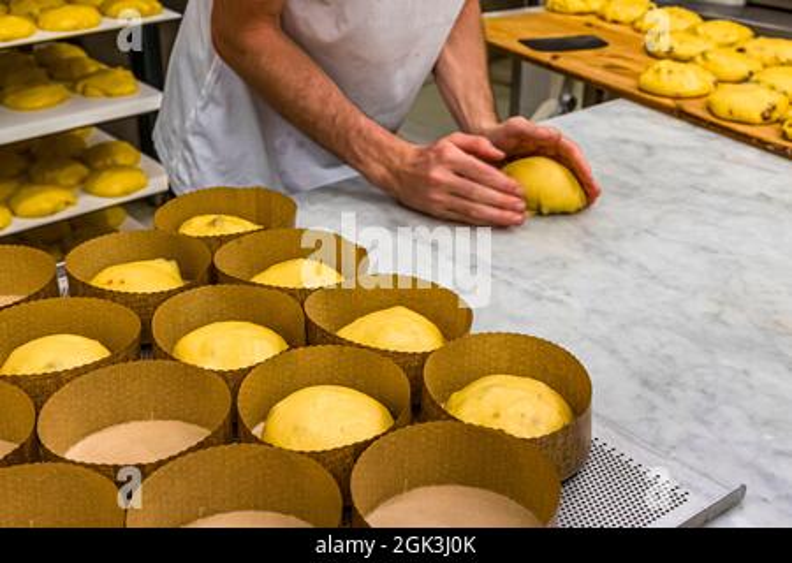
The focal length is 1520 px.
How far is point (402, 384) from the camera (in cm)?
143.6
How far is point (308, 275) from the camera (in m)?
1.654
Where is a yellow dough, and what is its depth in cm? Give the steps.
Pixel: (324, 419)
Endpoints: (264, 426), (389, 412)
Apparent size = √((389 − 264)² + (426 − 412)²) = 126 px
Actual size ≈ 11.6 cm
Depth = focal length × actual size / apparent size = 1520 × 11.6 / 126 = 139.9 cm
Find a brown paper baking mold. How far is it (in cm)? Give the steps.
Pixel: (238, 488)
Endpoints: (141, 491), (335, 482)
Apparent size = √((335 − 141)² + (491 − 482)²) = 194 px
Actual size ≈ 16.6 cm
Depth = focal length × actual size / apparent size = 1520 × 16.6 / 194 = 130.1 cm
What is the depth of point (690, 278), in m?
1.820
